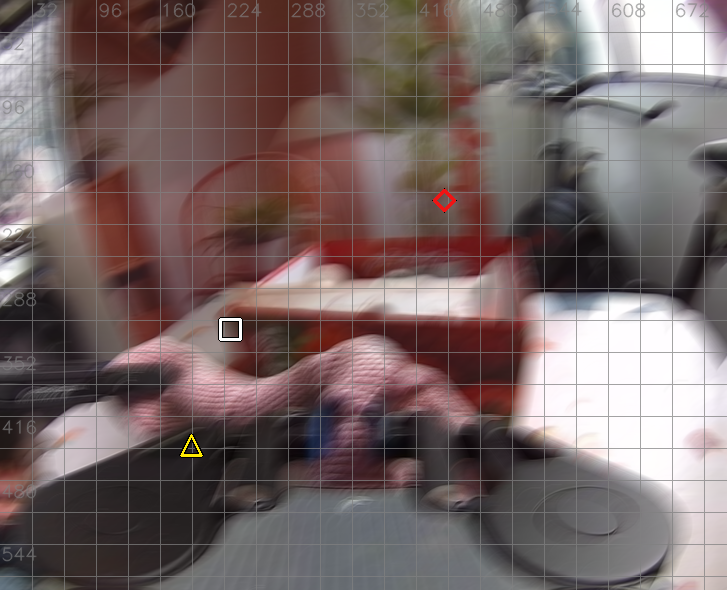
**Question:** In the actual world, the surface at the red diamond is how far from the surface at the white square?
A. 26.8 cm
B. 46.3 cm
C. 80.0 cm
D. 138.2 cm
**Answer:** C. 80.0 cm

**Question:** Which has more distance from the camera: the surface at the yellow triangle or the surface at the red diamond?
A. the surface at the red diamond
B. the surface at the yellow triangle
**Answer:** A. the surface at the red diamond

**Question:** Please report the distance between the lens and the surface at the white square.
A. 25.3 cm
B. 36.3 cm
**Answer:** B. 36.3 cm

